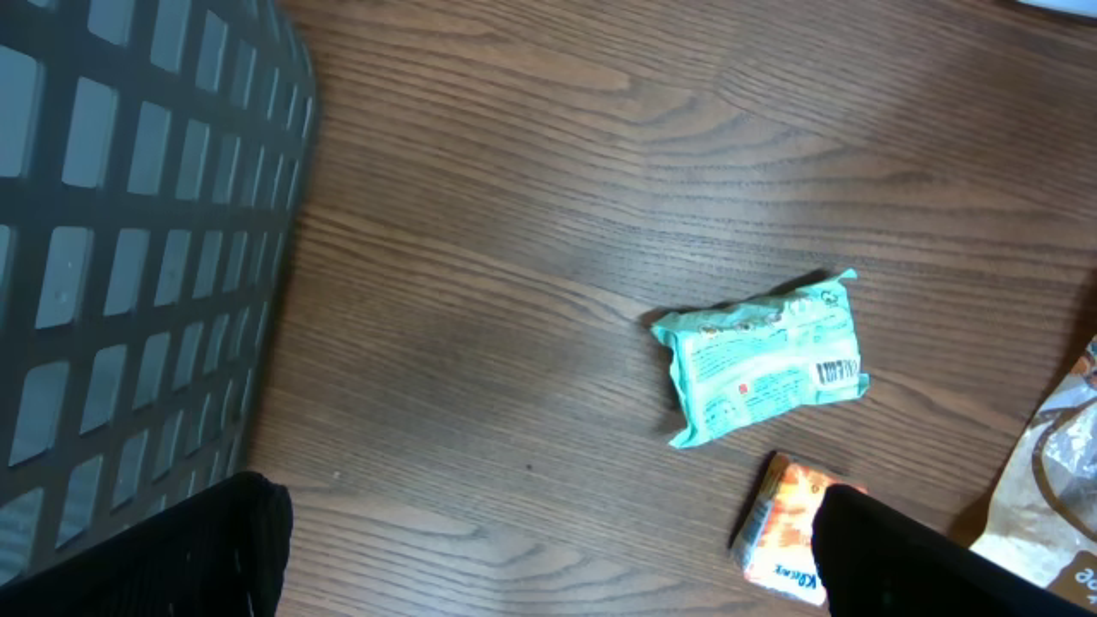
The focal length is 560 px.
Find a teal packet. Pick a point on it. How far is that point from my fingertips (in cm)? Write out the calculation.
Where the fingertips would meet: at (545, 507), depth ≈ 9.5 cm
Teal packet: at (767, 353), depth ≈ 31.1 cm
Forward = object depth - fingertip depth = 31.1 - 9.5 = 21.6 cm
Right of the fingertips ≈ 12.2 cm
Down from the fingertips ≈ -0.9 cm
Distance = sqrt(forward^2 + right^2 + down^2) = sqrt(21.6^2 + 12.2^2 + (-0.9)^2) = 24.8 cm
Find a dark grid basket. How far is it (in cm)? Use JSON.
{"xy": [158, 88], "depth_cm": 15.7}
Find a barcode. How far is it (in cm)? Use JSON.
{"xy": [835, 371], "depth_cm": 31.8}
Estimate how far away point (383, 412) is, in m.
0.336
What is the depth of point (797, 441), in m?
0.344
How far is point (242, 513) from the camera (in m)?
0.085
